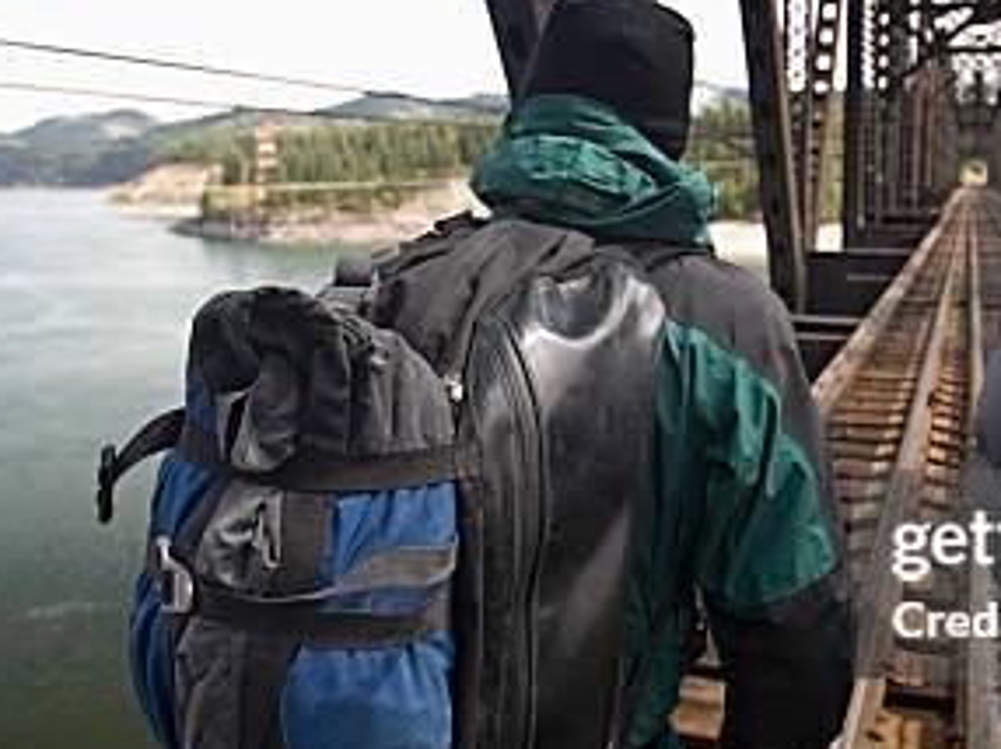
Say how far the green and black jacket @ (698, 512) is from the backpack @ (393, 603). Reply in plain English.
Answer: Straight line: 35.8 centimetres.
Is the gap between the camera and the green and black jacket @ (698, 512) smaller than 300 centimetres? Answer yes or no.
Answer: yes
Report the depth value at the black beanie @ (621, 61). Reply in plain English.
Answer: It's about 116.5 centimetres away.
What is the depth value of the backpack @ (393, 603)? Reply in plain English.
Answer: I'd say 84.1 centimetres.
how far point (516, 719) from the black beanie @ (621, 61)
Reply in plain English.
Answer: It comes to 64.1 centimetres.
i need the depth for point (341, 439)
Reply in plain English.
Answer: 82.9 centimetres or so.
